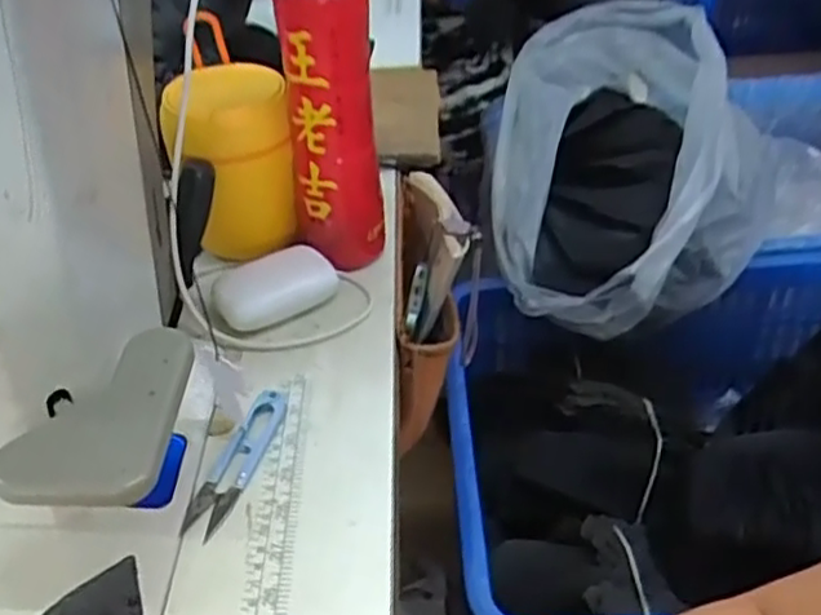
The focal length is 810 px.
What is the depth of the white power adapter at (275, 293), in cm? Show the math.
Edges: (215, 310), (333, 265)
True span: about 8.6 cm
Span in the image = sqrt((333 - 215)^2 + (310 - 265)^2) = 126 px
Depth = focal length * true span / span in the image = 810 * 8.6 / 126 = 55.3 cm
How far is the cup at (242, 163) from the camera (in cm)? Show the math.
Edges: (219, 64), (241, 260)
True span: about 14.1 cm
Span in the image = sqrt((241 - 219)^2 + (260 - 64)^2) = 197 px
Depth = focal length * true span / span in the image = 810 * 14.1 / 197 = 58.0 cm
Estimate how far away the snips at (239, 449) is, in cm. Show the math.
Edges: (276, 390), (184, 533)
True span: about 9.7 cm
Span in the image = sqrt((276 - 184)^2 + (533 - 390)^2) = 170 px
Depth = focal length * true span / span in the image = 810 * 9.7 / 170 = 46.2 cm
